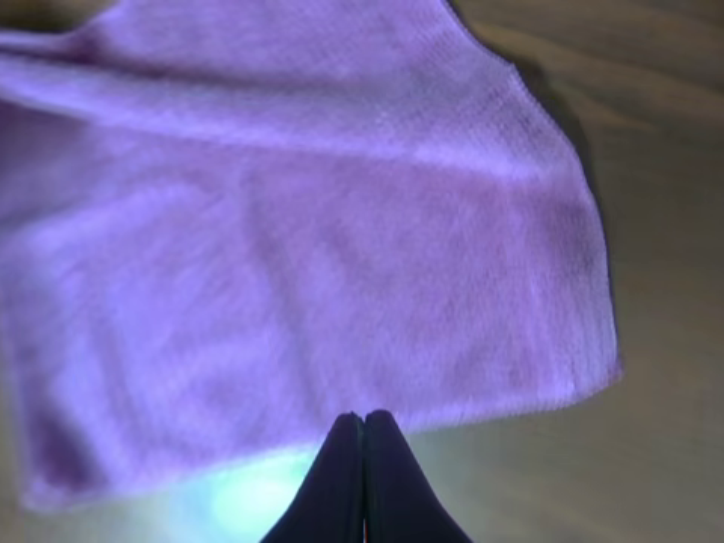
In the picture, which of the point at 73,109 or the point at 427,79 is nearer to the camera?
the point at 427,79

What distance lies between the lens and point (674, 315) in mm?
206

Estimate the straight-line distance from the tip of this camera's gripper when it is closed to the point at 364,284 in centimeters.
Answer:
13.6

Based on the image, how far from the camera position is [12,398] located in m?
0.27

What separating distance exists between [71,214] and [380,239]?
0.16 meters

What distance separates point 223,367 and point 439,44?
181mm

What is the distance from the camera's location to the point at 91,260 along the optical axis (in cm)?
25.0

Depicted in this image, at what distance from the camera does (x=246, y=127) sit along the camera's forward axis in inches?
8.99

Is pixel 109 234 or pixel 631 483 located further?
pixel 109 234

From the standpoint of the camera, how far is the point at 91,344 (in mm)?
256

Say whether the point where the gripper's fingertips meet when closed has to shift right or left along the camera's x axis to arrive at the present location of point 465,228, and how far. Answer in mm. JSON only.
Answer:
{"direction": "right", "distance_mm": 47}

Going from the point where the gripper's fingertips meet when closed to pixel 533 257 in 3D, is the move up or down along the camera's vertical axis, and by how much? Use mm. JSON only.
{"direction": "up", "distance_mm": 41}

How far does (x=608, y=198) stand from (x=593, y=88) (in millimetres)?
47

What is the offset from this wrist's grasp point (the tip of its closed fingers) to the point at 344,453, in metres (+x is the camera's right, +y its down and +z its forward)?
(-0.002, -0.007, -0.020)

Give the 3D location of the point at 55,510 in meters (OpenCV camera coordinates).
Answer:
(-0.169, 0.132, 0.266)

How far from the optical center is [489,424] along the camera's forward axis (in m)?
0.22

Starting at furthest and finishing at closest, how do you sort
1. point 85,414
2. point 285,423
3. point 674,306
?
point 85,414
point 285,423
point 674,306

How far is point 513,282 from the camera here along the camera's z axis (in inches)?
8.51

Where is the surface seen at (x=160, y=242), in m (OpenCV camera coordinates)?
(-0.100, -0.015, 0.242)

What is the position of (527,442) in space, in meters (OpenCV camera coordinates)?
(0.074, 0.076, 0.219)

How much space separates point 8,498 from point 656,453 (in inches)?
13.18

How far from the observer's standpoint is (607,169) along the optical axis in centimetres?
20.9

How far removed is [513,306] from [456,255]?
3.4cm

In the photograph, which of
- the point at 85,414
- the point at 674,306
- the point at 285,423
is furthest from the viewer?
the point at 85,414

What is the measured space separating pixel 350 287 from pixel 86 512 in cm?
19.3

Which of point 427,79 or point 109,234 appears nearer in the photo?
point 427,79

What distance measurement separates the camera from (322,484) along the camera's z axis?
0.214 ft
